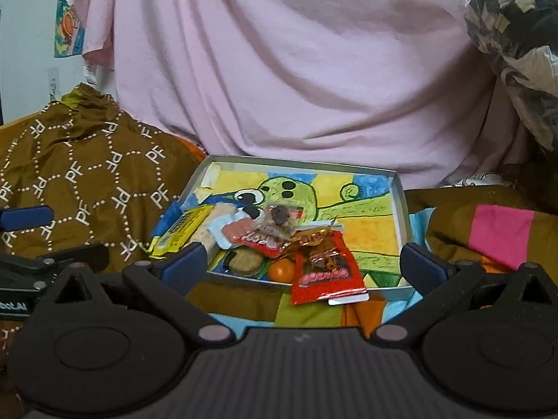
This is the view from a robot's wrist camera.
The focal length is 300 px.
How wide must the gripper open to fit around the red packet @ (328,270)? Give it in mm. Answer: around 71 millimetres
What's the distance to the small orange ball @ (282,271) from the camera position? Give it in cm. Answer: around 34.9 centimetres
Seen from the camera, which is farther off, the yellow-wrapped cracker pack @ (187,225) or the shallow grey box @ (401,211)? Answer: the shallow grey box
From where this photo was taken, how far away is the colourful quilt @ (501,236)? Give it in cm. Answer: around 32.4 centimetres
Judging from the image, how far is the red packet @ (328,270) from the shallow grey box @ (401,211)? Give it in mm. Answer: around 184 millimetres
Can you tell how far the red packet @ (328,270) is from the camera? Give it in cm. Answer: around 32.9 centimetres
